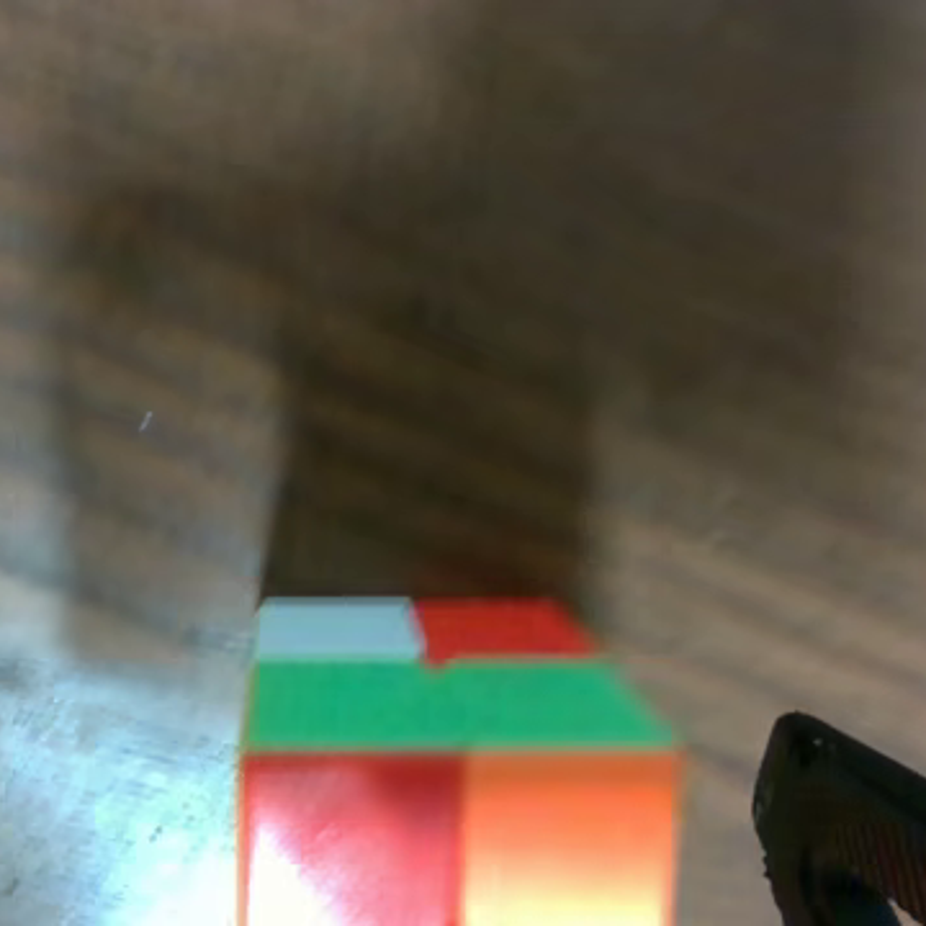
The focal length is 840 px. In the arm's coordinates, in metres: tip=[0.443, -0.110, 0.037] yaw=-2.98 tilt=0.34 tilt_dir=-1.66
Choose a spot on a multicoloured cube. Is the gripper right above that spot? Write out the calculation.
Multicoloured cube: pixel (459, 762)
Spot straight below the gripper: (340, 760)
Offset right in the image: about 0.013 m
Offset up in the image: about 0.003 m
Image right, in the arm's axes = (cos(yaw), sin(yaw)) = (cos(-2.98), sin(-2.98)) = (-0.987, -0.161)
Image up, in the arm's axes = (-sin(yaw), cos(yaw)) = (0.161, -0.987)
Move = offset right * image right + offset up * image up = 0.013 * (-0.987, -0.161) + 0.003 * (0.161, -0.987) = (-0.012, -0.005) m
Target = tip + move = (0.443, -0.110) + (-0.012, -0.005) = (0.431, -0.115) m
Length of the move = sqrt((-0.012)^2 + (-0.005)^2) = 0.013 m
Lined up (within 0.02 m)? 0.013 < 0.02, so yes
